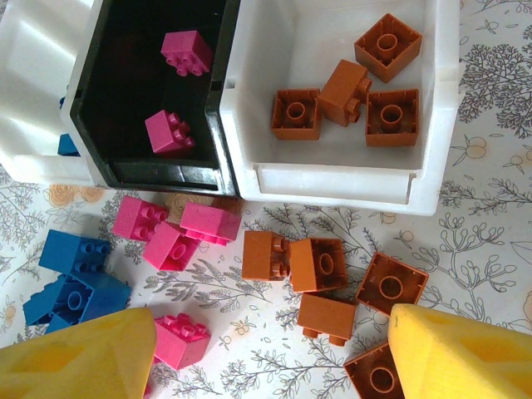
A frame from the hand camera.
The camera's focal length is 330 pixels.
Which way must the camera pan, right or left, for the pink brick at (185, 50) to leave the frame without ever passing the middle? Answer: Right
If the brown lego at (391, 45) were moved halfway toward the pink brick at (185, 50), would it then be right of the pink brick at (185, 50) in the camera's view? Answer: Yes
